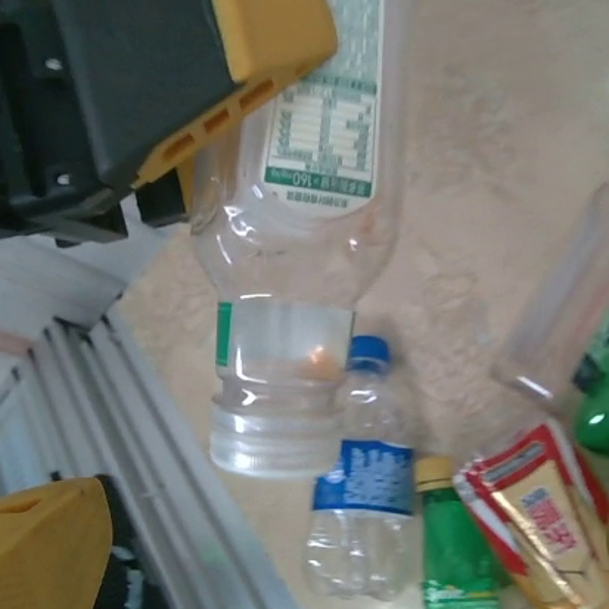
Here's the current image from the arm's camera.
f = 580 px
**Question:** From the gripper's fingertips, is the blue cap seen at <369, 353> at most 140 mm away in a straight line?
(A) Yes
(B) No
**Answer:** (B)

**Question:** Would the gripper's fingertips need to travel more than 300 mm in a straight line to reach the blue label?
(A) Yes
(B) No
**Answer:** (B)

